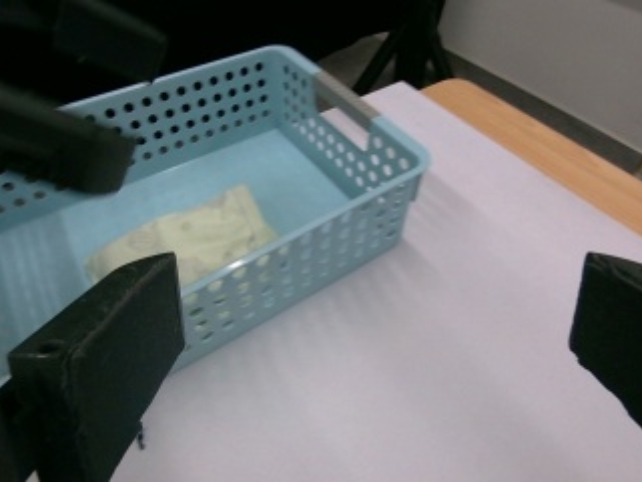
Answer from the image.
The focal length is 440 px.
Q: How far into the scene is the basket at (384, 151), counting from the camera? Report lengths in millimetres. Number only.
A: 316
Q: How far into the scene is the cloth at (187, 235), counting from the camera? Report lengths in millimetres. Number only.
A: 326
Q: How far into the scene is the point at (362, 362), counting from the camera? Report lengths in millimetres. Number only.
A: 282
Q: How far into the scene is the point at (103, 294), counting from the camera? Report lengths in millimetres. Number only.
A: 74
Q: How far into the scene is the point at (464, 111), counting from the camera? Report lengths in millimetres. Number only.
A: 501
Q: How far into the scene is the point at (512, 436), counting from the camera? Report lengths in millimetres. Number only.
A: 248
